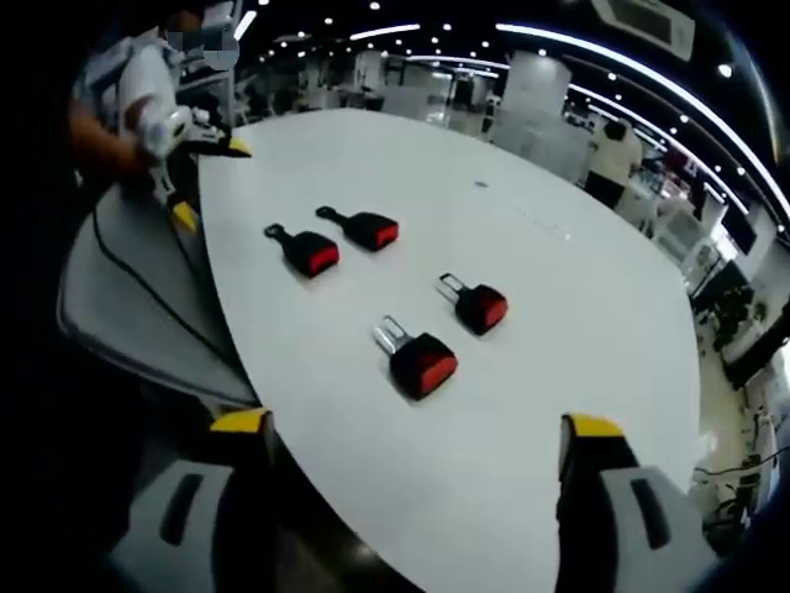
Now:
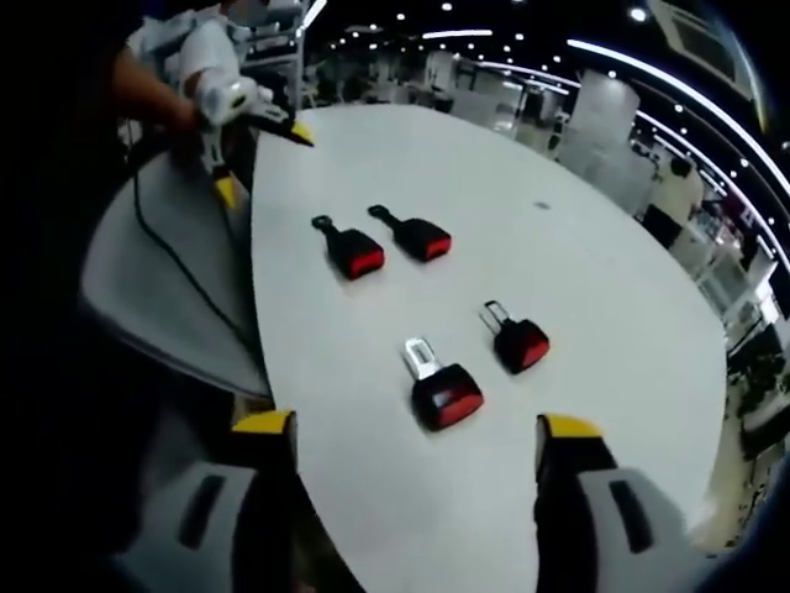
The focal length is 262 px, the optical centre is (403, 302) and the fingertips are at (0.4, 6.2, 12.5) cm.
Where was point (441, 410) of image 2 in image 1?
[420, 378]
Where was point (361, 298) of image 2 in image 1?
[322, 292]
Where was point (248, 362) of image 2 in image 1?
[224, 368]
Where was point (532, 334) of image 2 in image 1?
[489, 296]
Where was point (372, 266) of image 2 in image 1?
[328, 262]
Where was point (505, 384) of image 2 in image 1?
[473, 344]
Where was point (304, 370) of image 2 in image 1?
[281, 365]
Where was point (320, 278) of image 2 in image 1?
[281, 281]
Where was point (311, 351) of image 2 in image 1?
[285, 347]
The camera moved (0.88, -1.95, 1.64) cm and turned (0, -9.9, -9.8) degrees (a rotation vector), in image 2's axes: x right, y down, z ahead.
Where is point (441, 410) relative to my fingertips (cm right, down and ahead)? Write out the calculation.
Match in image 1: (420, 378)
Lens distortion: too large to triangulate
Depth by eye ≈ 19.6 cm
Right of the camera ≈ 3.1 cm
Down from the camera ≈ 8.7 cm
From the fingertips = (right, down, depth) − fingertips = (3.1, 8.7, 19.6) − (0.4, 6.2, 12.5) = (2.7, 2.5, 7.1) cm
Is that point where the fingertips would close? no
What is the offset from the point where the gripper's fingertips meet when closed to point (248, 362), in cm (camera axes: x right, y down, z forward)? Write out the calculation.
Match in image 1: (224, 368)
Lens distortion: too large to triangulate
Depth by eye ≈ 22.8 cm
Right of the camera ≈ -15.7 cm
Down from the camera ≈ 6.1 cm
From the fingertips = (right, down, depth) − fingertips = (-15.7, 6.1, 22.8) − (0.4, 6.2, 12.5) = (-16.1, -0.1, 10.3) cm
Is that point where the fingertips would close? no
